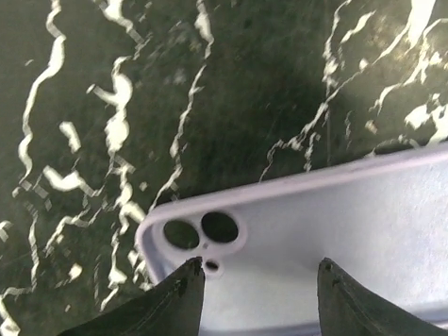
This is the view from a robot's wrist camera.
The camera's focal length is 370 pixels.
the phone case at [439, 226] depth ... 142 mm
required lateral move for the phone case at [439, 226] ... right
